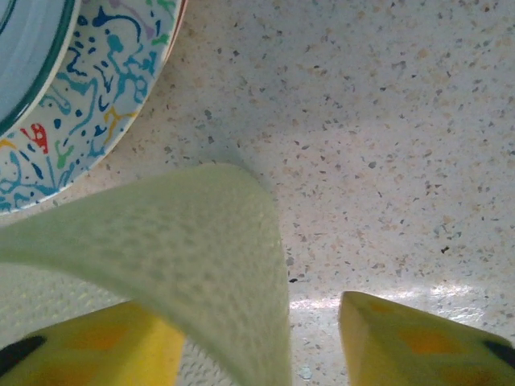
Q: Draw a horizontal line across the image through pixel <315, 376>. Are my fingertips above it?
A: Yes.
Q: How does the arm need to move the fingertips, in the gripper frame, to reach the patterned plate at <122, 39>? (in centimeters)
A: That's 5.7 centimetres left, 7.1 centimetres up and 7.2 centimetres forward.
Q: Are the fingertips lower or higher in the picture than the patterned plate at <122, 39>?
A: The fingertips are lower in the picture.
